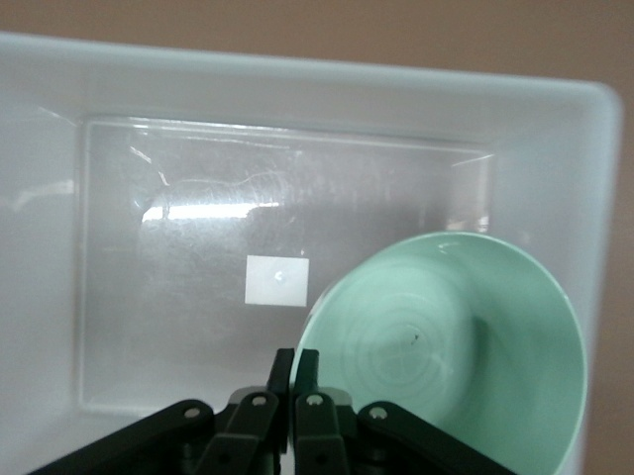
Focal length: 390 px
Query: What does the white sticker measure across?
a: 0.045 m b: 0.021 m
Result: a
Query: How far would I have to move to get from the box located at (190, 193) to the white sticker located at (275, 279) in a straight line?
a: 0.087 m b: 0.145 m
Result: a
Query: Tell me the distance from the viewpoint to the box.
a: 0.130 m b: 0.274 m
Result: b
